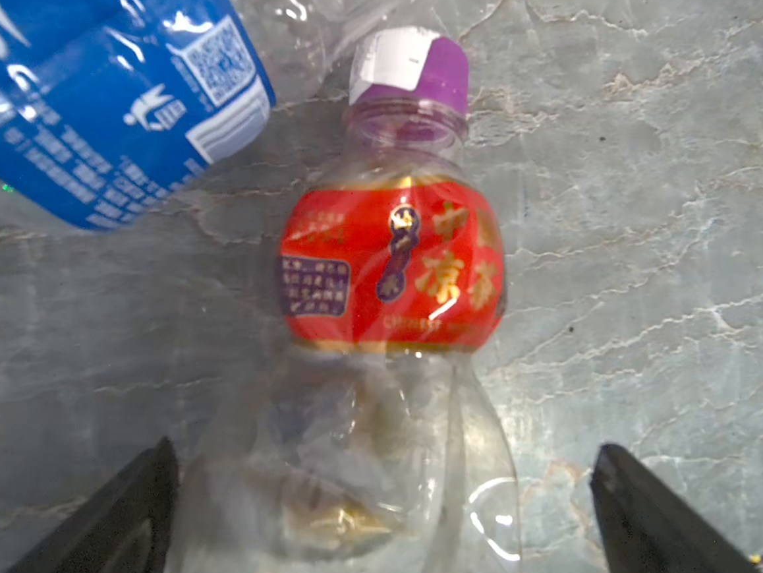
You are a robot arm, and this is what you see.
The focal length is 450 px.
Input: To make the red-labelled bottle at column 393, row 266's bounding box enclose the blue-labelled bottle at column 40, row 38 as well, do you extend it on the left or right side?
Output: Left
Input: Suppose a robot must pull the blue-labelled bottle at column 40, row 38, not push it, so it lines up with the image centre. Which side of the blue-labelled bottle at column 40, row 38 should the gripper hold, left or right?
Output: Right
Input: To crop the red-labelled bottle at column 393, row 266 out of the photo while keeping the blue-labelled bottle at column 40, row 38, which edge should you trim from: bottom or top?
Output: Bottom
